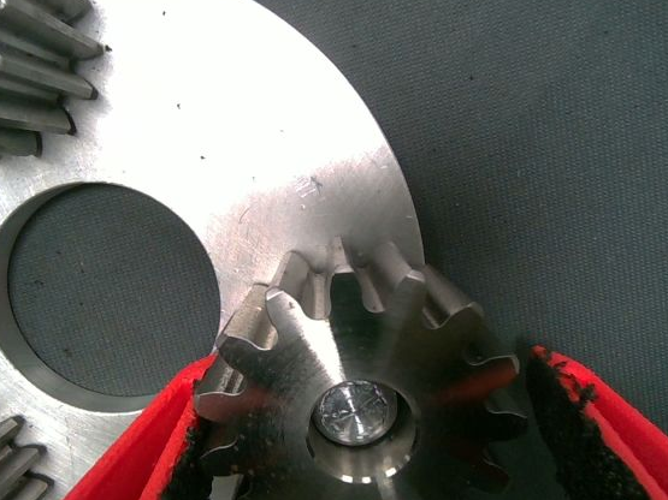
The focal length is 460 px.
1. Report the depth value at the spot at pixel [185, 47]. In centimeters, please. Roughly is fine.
Roughly 9 cm
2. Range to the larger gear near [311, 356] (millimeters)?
Roughly 69 mm
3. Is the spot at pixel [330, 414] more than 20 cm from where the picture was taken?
No
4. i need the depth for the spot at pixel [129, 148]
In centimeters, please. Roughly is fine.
Roughly 9 cm
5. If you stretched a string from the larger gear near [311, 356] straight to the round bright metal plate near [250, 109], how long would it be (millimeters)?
Roughly 50 mm
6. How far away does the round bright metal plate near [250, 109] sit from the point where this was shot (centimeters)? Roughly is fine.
Roughly 9 cm
